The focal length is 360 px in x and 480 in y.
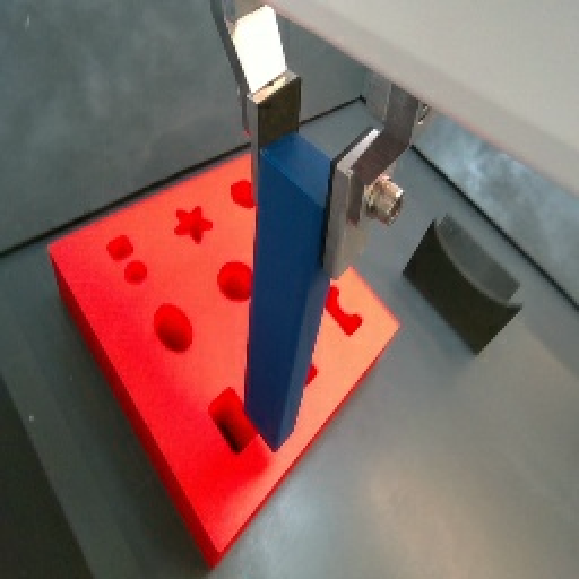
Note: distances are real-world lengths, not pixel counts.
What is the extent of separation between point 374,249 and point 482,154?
278 mm

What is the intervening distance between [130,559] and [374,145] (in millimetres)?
258

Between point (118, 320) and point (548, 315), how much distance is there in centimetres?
56.7

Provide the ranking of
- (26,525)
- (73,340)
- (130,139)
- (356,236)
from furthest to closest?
(130,139), (73,340), (26,525), (356,236)

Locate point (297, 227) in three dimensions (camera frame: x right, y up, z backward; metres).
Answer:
(0.006, 0.018, -0.134)

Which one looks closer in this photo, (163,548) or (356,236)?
(356,236)

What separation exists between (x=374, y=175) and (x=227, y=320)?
0.695 feet

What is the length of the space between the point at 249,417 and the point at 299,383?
5.7 centimetres

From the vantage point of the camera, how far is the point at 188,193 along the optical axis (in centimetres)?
36.2

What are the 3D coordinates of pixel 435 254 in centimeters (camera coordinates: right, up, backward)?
(18.5, 3.4, -42.9)

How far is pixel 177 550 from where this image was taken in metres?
0.255

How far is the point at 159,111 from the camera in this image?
414mm

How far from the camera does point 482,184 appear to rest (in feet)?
1.947

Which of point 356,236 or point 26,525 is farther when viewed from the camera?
point 26,525

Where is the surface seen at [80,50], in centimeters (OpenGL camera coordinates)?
(-20.4, 18.3, -35.4)

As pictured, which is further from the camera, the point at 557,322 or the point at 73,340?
the point at 557,322

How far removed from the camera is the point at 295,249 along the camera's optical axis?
139 mm

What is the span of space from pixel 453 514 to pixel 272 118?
0.321 metres

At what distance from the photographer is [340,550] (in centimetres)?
28.3

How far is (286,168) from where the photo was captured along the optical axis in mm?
131

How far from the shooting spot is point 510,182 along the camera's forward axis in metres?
0.576

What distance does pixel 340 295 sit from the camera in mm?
351

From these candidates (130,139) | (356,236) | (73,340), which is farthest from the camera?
(130,139)
